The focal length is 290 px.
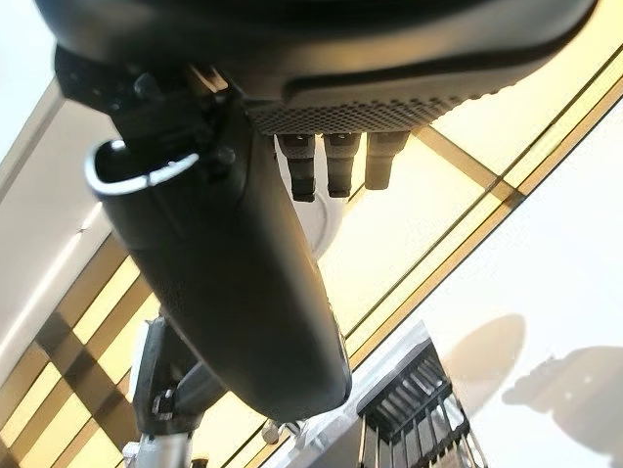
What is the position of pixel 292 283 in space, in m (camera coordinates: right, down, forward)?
(-0.004, 0.012, 0.072)

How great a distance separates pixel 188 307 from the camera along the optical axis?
0.221 feet

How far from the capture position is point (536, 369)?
0.27 m

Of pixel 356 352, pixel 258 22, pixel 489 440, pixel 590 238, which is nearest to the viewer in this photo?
pixel 258 22

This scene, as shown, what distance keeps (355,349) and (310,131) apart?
87.1 centimetres

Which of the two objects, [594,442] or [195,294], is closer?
[195,294]

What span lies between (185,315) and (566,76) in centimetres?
111.1

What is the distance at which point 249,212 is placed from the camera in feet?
0.20

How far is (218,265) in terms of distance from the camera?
63mm

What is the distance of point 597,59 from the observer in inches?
31.07

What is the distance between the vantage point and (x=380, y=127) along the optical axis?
0.08 metres

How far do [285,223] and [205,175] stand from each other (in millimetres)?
22

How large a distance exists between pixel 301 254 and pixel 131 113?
0.148ft

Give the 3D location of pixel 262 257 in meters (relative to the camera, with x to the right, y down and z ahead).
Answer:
(-0.011, 0.005, 0.065)

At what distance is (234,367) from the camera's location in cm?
7.8

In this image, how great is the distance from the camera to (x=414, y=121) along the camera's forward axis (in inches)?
2.88

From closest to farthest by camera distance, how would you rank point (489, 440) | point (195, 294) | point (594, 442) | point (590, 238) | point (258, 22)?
point (258, 22) < point (195, 294) < point (594, 442) < point (489, 440) < point (590, 238)

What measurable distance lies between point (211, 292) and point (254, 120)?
40 mm

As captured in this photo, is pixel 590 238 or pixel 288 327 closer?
pixel 288 327

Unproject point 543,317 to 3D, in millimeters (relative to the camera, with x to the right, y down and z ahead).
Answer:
(255, 92, 324)

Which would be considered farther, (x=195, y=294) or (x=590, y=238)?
(x=590, y=238)

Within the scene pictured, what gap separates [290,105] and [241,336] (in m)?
0.06

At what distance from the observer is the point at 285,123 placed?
2.88 inches
